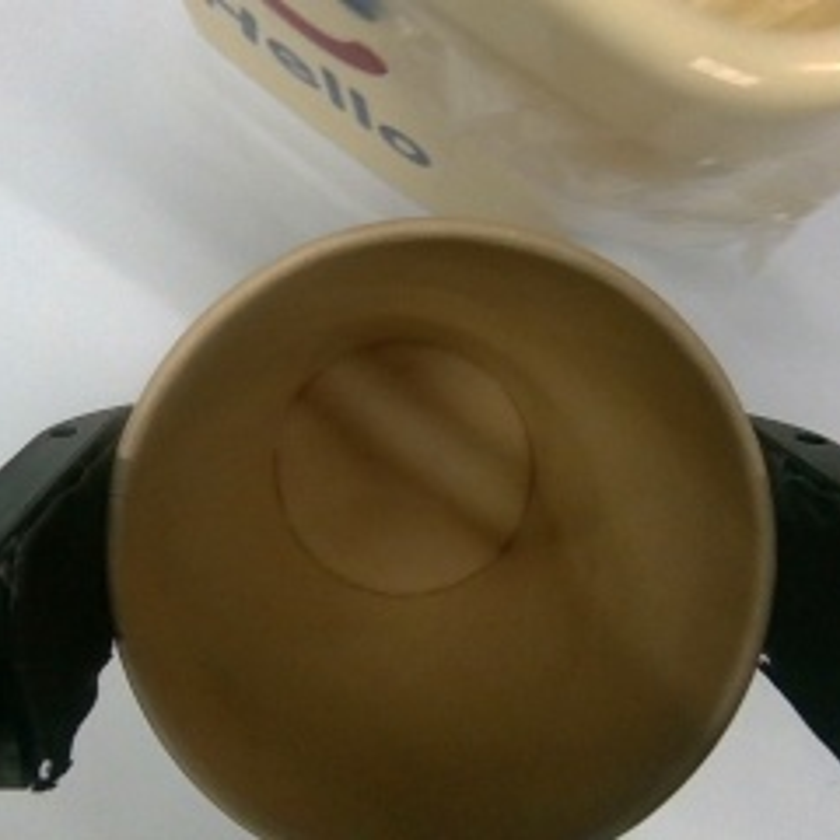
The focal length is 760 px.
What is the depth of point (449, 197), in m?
0.196
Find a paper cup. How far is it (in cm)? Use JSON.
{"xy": [439, 526], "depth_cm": 16.0}
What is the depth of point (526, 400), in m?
0.140
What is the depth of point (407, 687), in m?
0.116
